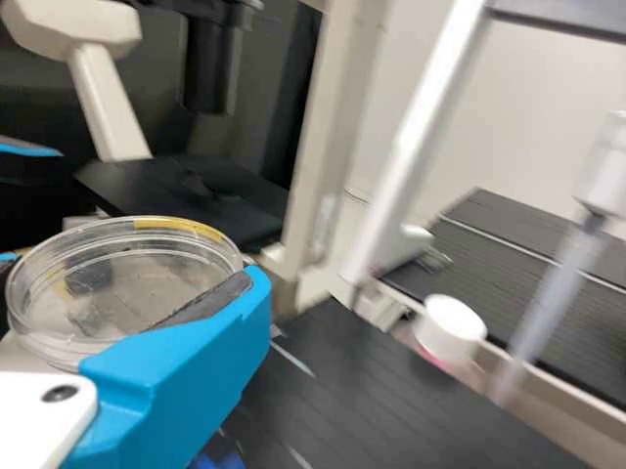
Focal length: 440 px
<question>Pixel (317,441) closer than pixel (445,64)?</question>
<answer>yes</answer>
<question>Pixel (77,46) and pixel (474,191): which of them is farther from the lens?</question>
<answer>pixel (474,191)</answer>
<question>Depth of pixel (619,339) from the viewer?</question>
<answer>15.7 inches</answer>
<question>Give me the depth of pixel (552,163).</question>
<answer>35.6 inches</answer>
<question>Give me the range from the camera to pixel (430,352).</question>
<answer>12.2 inches</answer>
